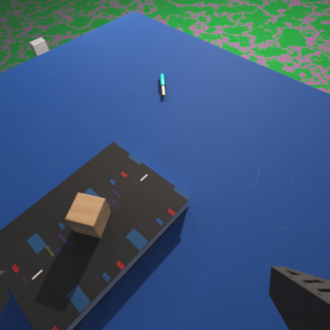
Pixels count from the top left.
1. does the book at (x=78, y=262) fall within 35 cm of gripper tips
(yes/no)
yes
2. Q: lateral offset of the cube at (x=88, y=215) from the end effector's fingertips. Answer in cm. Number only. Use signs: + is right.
-5.5
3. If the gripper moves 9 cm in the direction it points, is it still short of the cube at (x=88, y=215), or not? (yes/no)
yes
